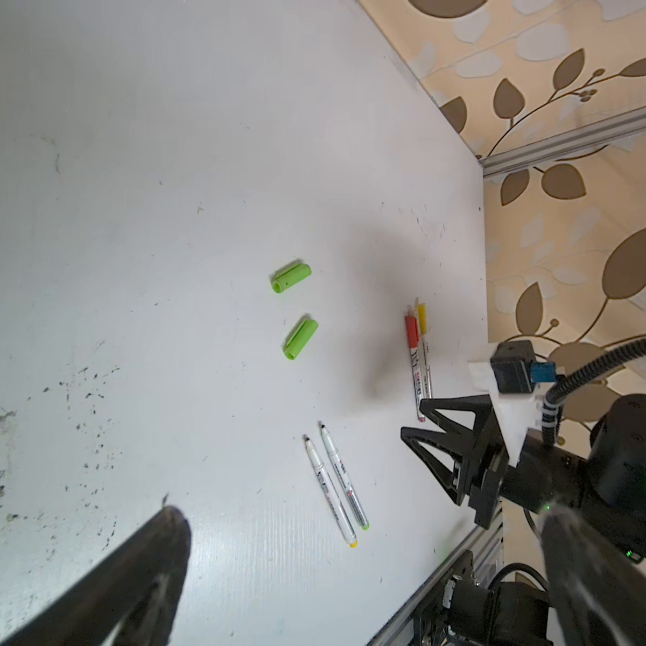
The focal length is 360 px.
The axial distance from the jaws to the green cap at <294, 346> is 209 millimetres.
The left/right gap between the gripper fingers and the green cap at <294, 346> measures 63 millimetres left.
